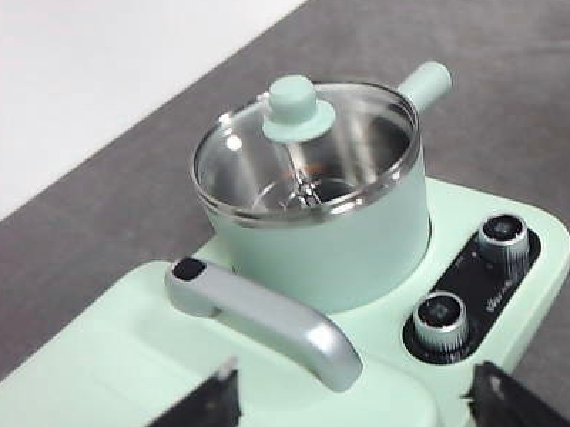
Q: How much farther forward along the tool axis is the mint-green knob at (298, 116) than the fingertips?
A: 30.8 cm
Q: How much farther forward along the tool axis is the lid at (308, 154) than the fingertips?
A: 34.6 cm
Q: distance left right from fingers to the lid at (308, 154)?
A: left by 3.5 cm
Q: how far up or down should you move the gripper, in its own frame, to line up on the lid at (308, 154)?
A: down by 4.0 cm
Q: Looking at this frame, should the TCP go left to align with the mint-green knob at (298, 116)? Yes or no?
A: yes
